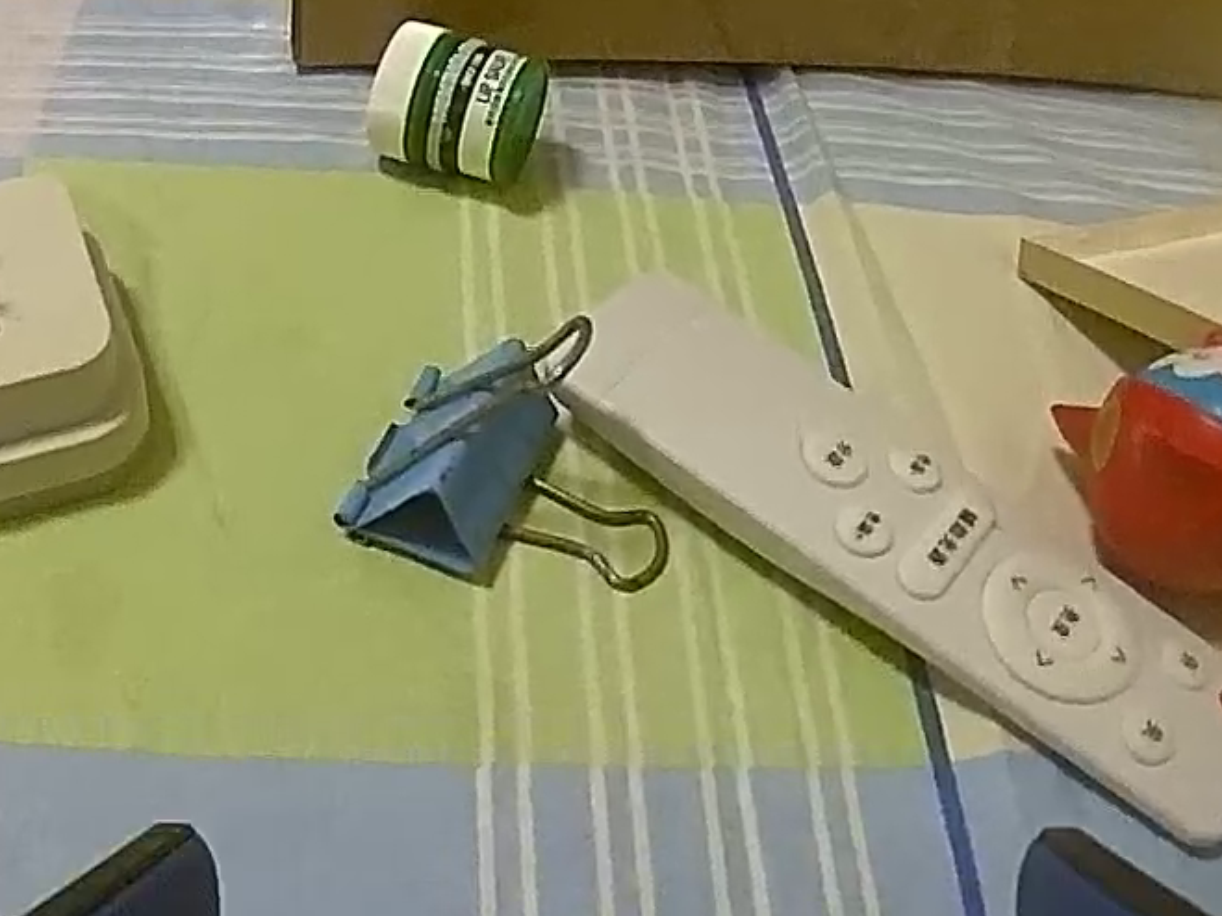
[request] If the robot kept only the left half of the image, would the white remote still be visible?
[reply] no
[request] Pushing the white remote from its left side in the image, would it travel toward the edge or the middle of the photo?
[reply] the edge
